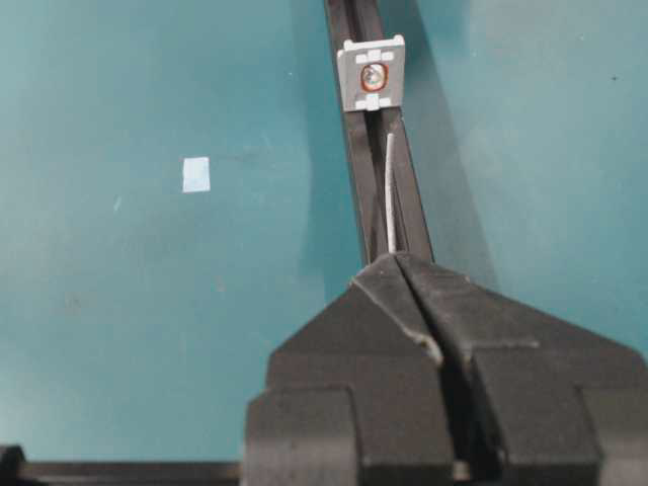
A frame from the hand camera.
Question: Say whether point <535, 344> sits closer to the lens than point <123, 80> does.
Answer: Yes

Question: Distance of point <548, 146> from the lens? [cm] Reply in plain English.
Answer: From the viewpoint of this photo, point <548, 146> is 26.5 cm away.

Question: How far back from the lens is point <389, 326>? [cm] Reply in plain English.
Answer: The depth of point <389, 326> is 9.9 cm.

Question: I'd like the distance from the camera to point <567, 209>. [cm] Reply in plain English.
Answer: Point <567, 209> appears at a camera distance of 24.6 cm.

Question: Point <474, 189>: more than 40 cm from the lens or not?
Answer: No

Question: distance from point <535, 344> to point <474, 189>? [cm] Reply in plain English.
Answer: As the crow flies, point <535, 344> to point <474, 189> is 17.3 cm.

